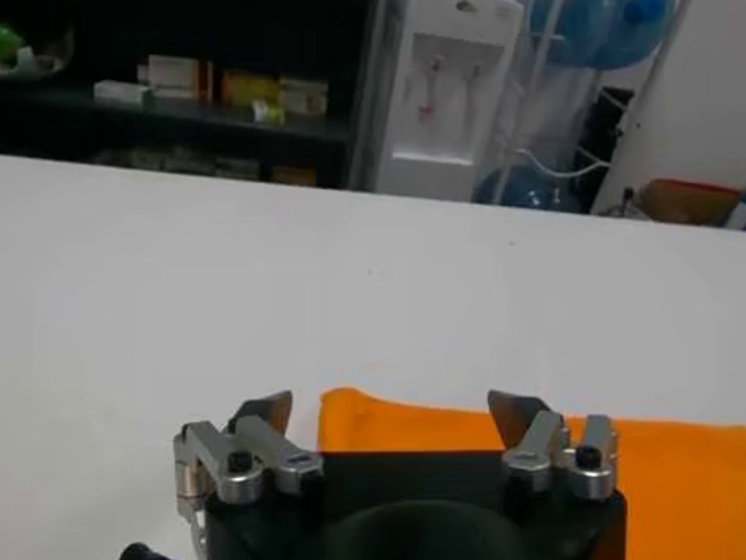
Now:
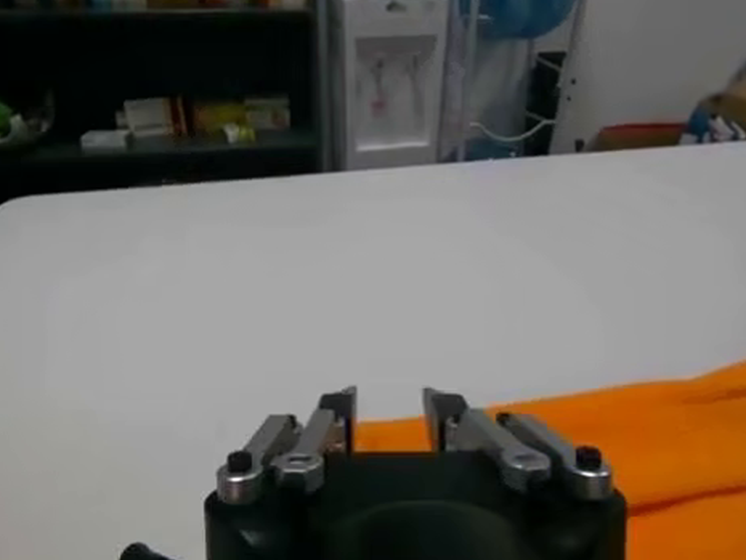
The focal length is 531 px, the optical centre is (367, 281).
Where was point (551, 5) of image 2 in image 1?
[633, 36]
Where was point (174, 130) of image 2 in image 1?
[198, 96]
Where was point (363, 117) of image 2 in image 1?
[406, 122]
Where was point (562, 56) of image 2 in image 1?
[629, 96]
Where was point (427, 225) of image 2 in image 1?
[504, 299]
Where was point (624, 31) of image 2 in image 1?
[700, 81]
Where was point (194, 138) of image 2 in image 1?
[219, 109]
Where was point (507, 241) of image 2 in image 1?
[618, 347]
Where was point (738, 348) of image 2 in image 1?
out of view
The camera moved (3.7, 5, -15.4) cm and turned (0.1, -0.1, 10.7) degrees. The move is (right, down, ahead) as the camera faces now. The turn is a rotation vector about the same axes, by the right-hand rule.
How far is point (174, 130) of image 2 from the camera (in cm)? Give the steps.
Match in image 1: (198, 96)
Lens distortion: small
Corrected for the turn = (198, 96) rotated by (-0.1, 0.1, -10.7) degrees = (168, 132)
Disparity in x = 168 - 174 = -6 px, too small to triangulate
Depth ≈ 169.9 cm
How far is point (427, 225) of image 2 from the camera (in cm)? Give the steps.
Match in image 1: (504, 299)
Lens distortion: small
Corrected for the turn = (504, 299) rotated by (-0.1, 0.1, -10.7) degrees = (506, 274)
Disparity in x = 506 - 427 = 79 px
Pixels from centre = 506 - 367 = 139 px
Depth = (focal length × move right - pixels from centre × move ahead) / disparity = (531 × 3.7 - 139 × (-15.4)) / 79 = (1964.7 - (-2140.6)) / 79 = 4105.3 / 79 = 52.0 cm
